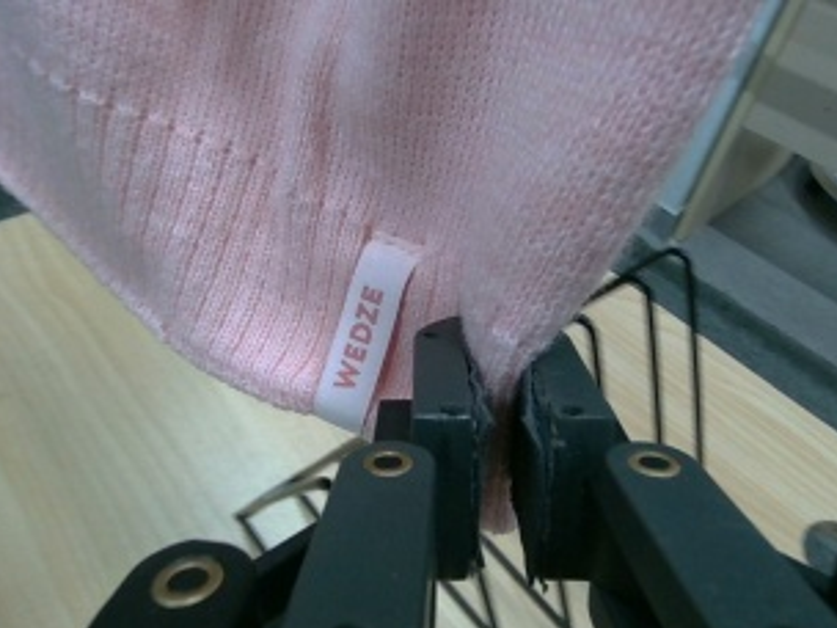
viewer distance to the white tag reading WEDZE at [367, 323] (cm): 12.7
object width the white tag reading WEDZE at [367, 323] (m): 0.011
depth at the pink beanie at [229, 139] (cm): 12.5
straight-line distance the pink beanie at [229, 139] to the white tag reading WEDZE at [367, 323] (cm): 4.8
